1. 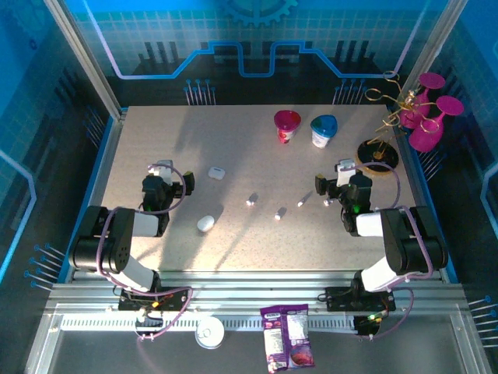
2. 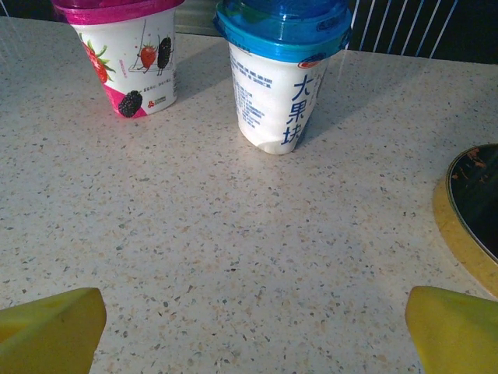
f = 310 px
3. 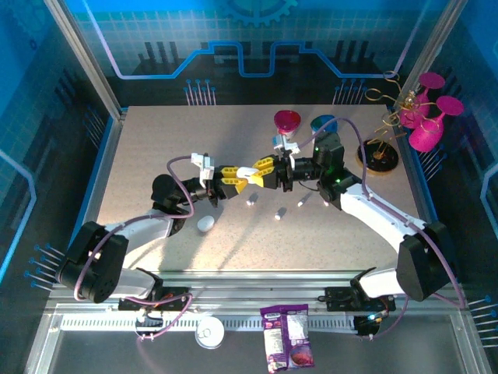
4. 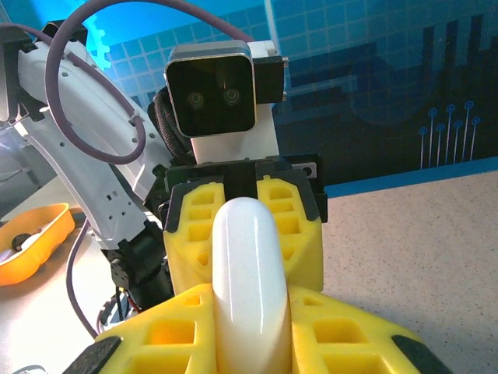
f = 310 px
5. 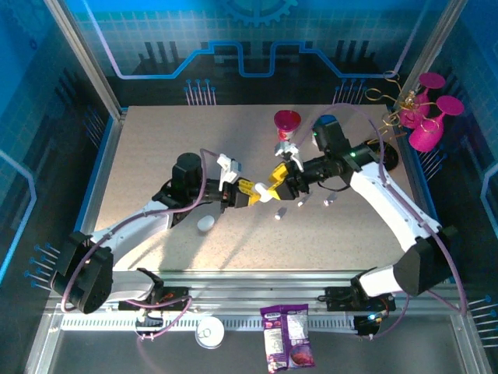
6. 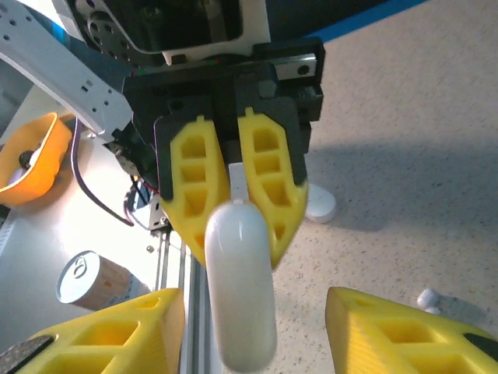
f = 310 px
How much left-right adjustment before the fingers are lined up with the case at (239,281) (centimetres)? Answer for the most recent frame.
left 0.5 cm
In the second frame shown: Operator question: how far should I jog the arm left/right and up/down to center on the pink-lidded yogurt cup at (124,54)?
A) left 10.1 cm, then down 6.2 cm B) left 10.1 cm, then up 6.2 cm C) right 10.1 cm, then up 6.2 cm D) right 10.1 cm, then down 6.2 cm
B) left 10.1 cm, then up 6.2 cm
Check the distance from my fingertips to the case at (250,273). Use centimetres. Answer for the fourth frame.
1.6 cm
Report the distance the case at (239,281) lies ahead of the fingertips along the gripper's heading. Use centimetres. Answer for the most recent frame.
0.5 cm
